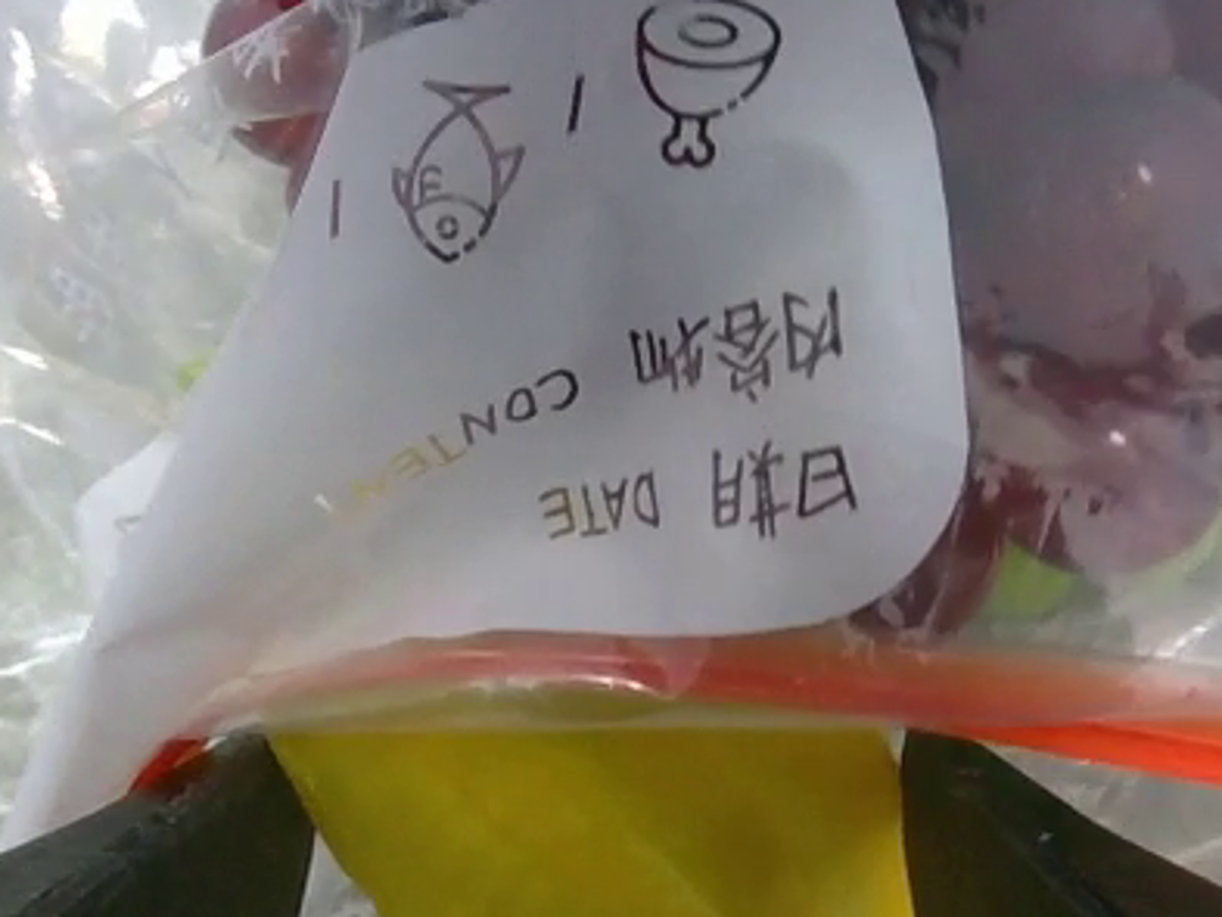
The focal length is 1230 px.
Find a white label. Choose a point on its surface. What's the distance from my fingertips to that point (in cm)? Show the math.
Where the fingertips would meet: at (605, 748), depth ≈ 14.9 cm
White label: at (595, 355), depth ≈ 10.9 cm
Ahead = object depth − fingertip depth = 10.9 − 14.9 = -4.0 cm
Right of the fingertips ≈ 0.1 cm
Down from the fingertips ≈ -4.0 cm
Total distance = √(ahead² + right² + down²) = √((-4.0)² + 0.1² + (-4.0)²) = 5.7 cm
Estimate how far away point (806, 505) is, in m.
0.106
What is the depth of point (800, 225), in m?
0.102
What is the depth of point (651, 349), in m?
0.108
